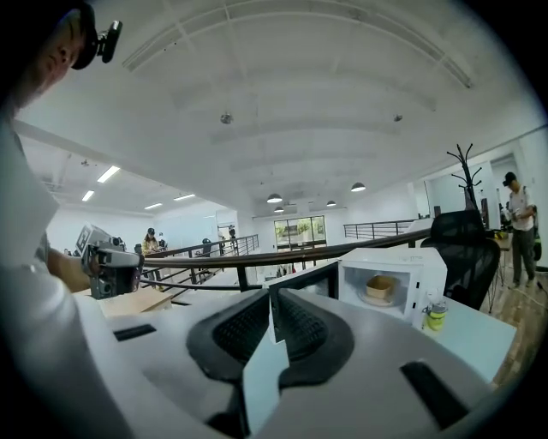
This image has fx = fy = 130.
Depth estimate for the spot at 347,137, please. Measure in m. 3.15 meters.
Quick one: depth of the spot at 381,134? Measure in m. 2.78 meters.
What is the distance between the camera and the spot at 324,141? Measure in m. 3.41 meters.
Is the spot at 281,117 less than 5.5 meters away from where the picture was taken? Yes.
